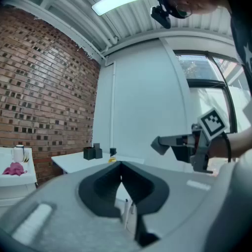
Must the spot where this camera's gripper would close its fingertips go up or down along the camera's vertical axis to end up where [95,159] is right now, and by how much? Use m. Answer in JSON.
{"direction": "down", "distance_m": 0.284}

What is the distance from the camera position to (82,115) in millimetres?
931

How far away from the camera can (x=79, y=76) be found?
0.822m

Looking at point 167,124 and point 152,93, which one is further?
point 152,93

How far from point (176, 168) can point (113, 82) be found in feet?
4.462

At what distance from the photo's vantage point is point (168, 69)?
760 mm

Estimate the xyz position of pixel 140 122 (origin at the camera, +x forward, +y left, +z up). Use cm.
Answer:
(84.1, -16.5, 4.2)

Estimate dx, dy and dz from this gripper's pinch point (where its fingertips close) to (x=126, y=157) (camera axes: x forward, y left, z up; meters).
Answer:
(0.708, -0.018, -0.307)

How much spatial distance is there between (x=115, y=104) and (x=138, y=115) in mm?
374

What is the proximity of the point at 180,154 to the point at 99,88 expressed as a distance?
135.3 centimetres

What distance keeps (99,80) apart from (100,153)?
49.92 inches

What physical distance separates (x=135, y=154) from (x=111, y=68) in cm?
144.8

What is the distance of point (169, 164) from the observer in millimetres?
677

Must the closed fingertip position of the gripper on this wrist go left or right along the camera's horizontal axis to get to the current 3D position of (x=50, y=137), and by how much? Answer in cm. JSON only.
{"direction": "left", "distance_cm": 76.6}

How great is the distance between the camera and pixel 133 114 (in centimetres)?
88.3

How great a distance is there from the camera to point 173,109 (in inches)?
28.20

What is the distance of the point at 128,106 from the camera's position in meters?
0.919

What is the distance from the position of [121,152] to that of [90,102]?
0.887 m

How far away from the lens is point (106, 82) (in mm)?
1109

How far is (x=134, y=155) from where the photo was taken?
0.823 metres

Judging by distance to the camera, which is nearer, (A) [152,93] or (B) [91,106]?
(A) [152,93]

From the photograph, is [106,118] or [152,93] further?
[106,118]

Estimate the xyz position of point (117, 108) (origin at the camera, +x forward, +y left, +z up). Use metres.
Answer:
(0.975, 0.113, 0.229)

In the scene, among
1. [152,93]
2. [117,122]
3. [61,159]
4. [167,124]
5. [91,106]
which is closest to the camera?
[61,159]

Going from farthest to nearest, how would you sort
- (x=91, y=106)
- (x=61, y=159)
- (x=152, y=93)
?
(x=91, y=106) > (x=152, y=93) > (x=61, y=159)

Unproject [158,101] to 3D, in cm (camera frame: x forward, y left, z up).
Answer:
(78.5, -36.9, 27.5)

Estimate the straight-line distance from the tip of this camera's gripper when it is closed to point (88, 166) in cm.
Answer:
55.2
